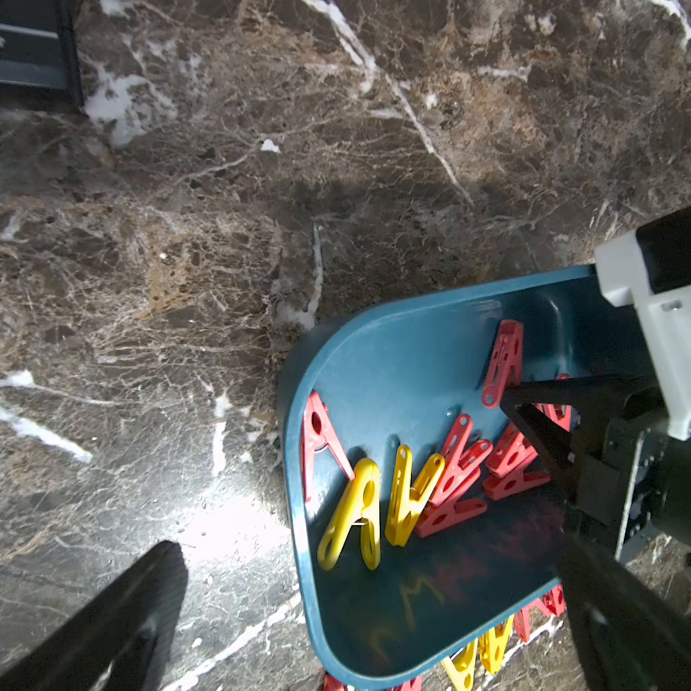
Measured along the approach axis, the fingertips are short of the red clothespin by 6.4 inches.
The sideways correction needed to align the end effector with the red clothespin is 3.6 inches to the right.
